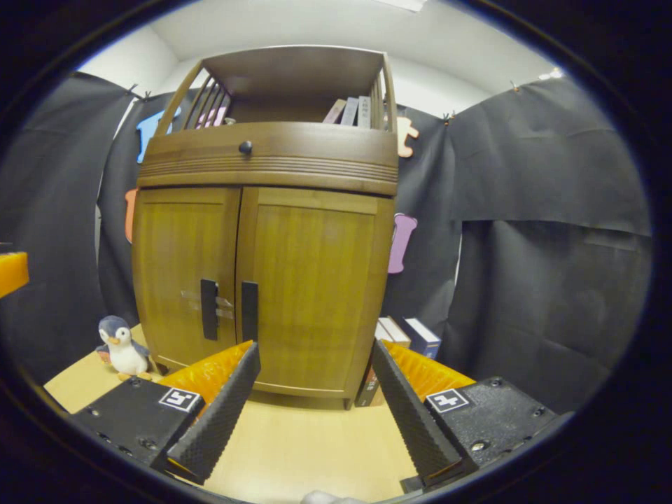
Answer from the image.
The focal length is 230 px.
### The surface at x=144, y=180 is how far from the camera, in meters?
Its depth is about 0.327 meters.

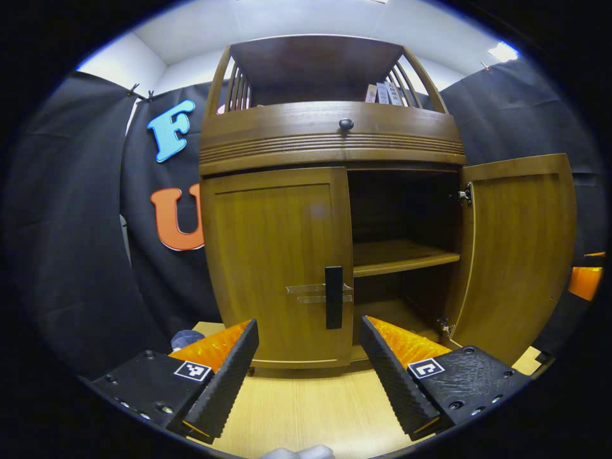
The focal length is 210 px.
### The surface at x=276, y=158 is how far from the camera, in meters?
Its depth is about 0.319 meters.

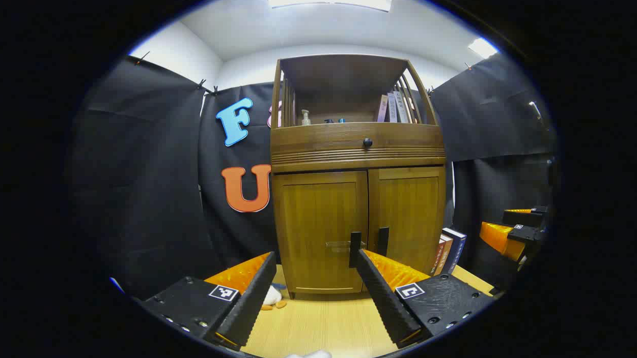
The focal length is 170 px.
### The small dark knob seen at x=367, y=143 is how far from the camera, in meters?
Its depth is about 0.410 meters.

